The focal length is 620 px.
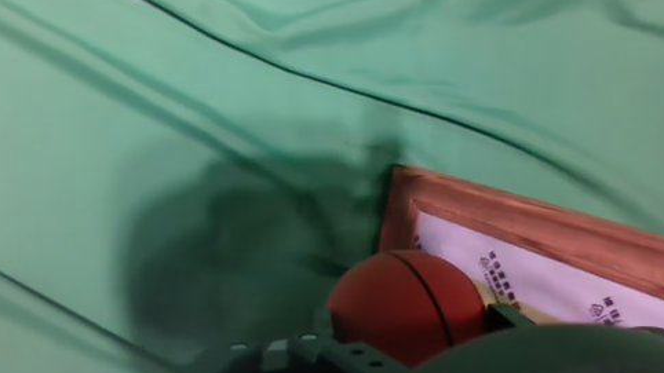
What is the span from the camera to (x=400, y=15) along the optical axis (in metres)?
0.453

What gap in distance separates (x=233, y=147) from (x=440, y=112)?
0.522 ft

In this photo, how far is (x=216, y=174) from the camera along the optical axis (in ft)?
1.463

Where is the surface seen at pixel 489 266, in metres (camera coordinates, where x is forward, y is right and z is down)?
(0.412, 0.103, 0.052)

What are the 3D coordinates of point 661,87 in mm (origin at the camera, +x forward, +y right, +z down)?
(528, 272, -82)

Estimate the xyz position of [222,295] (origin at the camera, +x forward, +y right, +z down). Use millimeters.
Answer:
(464, -82, 81)

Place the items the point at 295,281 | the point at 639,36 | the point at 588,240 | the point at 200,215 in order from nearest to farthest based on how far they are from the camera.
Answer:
the point at 588,240, the point at 200,215, the point at 295,281, the point at 639,36

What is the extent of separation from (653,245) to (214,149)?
0.915 ft

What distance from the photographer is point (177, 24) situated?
0.419 metres

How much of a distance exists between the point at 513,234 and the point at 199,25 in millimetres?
245

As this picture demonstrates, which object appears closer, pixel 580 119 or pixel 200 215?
pixel 200 215

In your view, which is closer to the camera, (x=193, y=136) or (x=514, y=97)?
(x=193, y=136)

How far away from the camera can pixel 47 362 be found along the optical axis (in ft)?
1.441

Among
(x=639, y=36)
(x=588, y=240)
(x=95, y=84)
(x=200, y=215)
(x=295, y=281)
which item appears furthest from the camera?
(x=639, y=36)

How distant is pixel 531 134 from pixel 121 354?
1.169 feet

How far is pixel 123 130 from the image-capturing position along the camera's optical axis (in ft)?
1.390

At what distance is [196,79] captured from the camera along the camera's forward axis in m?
0.429

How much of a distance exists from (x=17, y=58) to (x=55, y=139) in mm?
57

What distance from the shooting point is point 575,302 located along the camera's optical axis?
0.363m

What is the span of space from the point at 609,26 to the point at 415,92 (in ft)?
0.561

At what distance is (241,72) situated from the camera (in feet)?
1.432

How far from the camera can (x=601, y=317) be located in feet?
1.149

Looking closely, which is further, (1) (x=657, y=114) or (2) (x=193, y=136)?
(1) (x=657, y=114)
